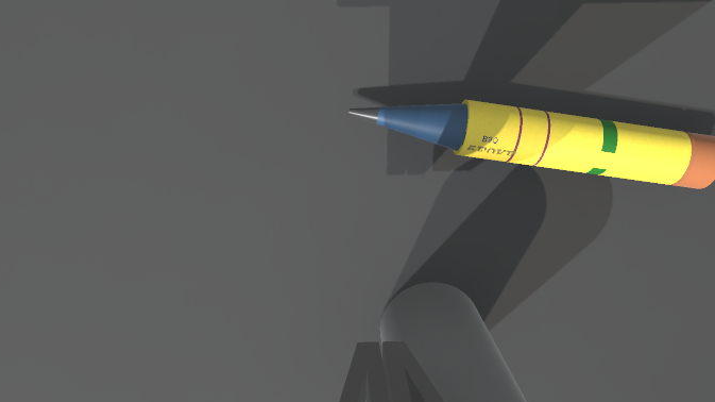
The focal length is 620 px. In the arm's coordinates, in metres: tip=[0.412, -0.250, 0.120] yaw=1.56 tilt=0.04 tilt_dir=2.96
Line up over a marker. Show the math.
Marker: at (556, 140)
Going straight down, the gripper lands at: (363, 261)
Offset right in the image ≈ 0.043 m
Offset up in the image ≈ 0.032 m
Image right, in the arm's axes = (cos(yaw), sin(yaw)) = (cos(1.56), sin(1.56)) = (0.011, 1.000)
Image up, in the arm's axes = (-sin(yaw), cos(yaw)) = (-1.000, 0.011)
Move = offset right · image right + offset up · image up = 0.043 · (0.011, 1.000) + 0.032 · (-1.000, 0.011) = (-0.032, 0.043) m
New position = tip + move = (0.412, -0.250) + (-0.032, 0.043) = (0.380, -0.207) m
Distance to move = √((-0.032)² + 0.043²) = 0.054 m
Already lined up (within 0.02 m)? 0.054 ≥ 0.02, so no
